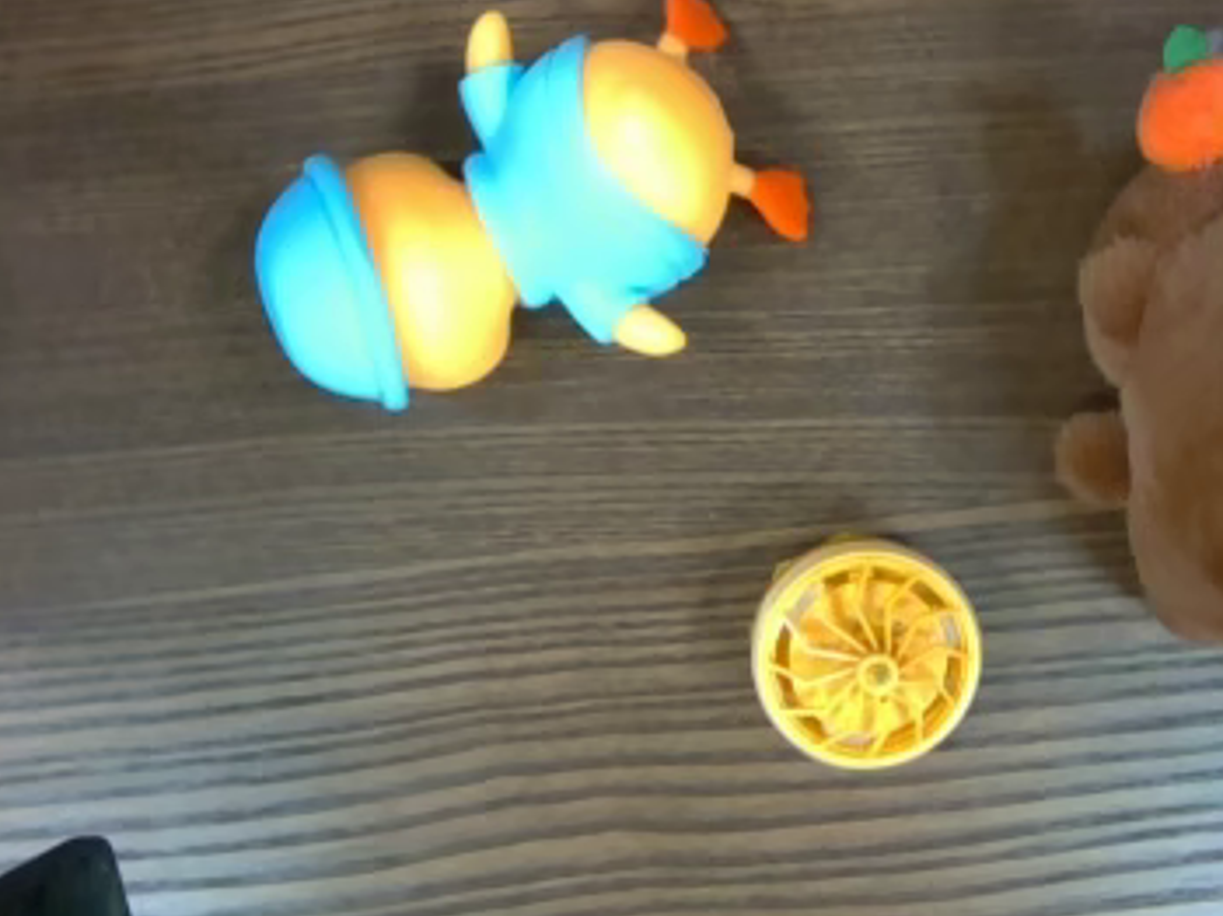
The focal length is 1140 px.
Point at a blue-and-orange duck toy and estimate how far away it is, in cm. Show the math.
Position in the image: (574, 222)
Edges: (256, 250), (731, 151)
Size in the image = sqrt((731 - 256)**2 + (250 - 151)**2) = 485 px
Real size ~ 9.8 cm
Depth = focal length * real size / size in the image = 1140 * 9.8 / 485 = 23.0 cm
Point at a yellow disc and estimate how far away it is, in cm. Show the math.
Position in the image: (868, 631)
Edges: (753, 653), (980, 653)
Size in the image = 980 - 753 = 227 px
Real size ~ 5.1 cm
Depth = focal length * real size / size in the image = 1140 * 5.1 / 227 = 25.6 cm
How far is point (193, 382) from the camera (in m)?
0.268
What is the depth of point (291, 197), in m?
0.227
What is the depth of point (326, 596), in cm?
27.4
